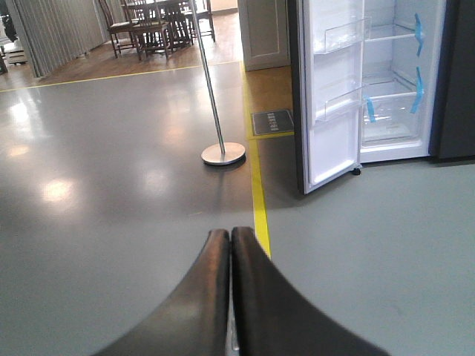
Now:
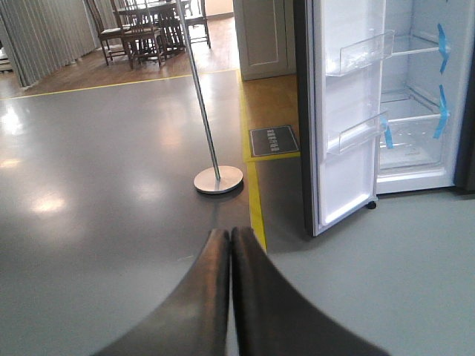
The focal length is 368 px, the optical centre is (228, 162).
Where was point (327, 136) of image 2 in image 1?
[315, 106]
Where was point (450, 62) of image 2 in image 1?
[424, 47]
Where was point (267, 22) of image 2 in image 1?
[269, 16]
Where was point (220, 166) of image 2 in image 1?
[225, 142]
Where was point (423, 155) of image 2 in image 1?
[402, 128]
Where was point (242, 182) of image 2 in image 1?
[244, 155]
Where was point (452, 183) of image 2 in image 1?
[427, 153]
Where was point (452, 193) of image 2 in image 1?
[428, 162]
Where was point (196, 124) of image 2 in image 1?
[202, 109]
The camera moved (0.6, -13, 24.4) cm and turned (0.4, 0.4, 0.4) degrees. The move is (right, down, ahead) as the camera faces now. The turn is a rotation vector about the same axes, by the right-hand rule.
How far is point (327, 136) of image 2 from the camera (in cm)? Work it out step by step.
Same point in image 1: (315, 106)
Lens distortion: small
With the camera's turn undone = (315, 106) rotated by (-0.4, -0.4, -0.4) degrees = (312, 108)
Disparity in y = 108 − 136 = -28 px
Pixels from centre = 108 − 162 = -54 px
Depth = (focal length × move down − pixels from centre × move ahead) / disparity = (368 × (-13) − (-54) × 24.4) / (-28) = (-4784 − (-1317.6)) / (-28) = -3466.4 / (-28) = 123.8 cm
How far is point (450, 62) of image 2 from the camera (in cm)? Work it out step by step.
Same point in image 1: (424, 47)
Lens distortion: small
With the camera's turn undone = (424, 47) rotated by (-0.4, -0.4, -0.4) degrees = (420, 49)
Disparity in x = 420 − 450 = -30 px
Pixels from centre = 420 − 228 = 192 px
Depth = (focal length × move right − pixels from centre × move ahead) / disparity = (368 × 0.6 − 192 × 24.4) / (-30) = (220.8 − 4684.8) / (-30) = -4464 / (-30) = 148.8 cm
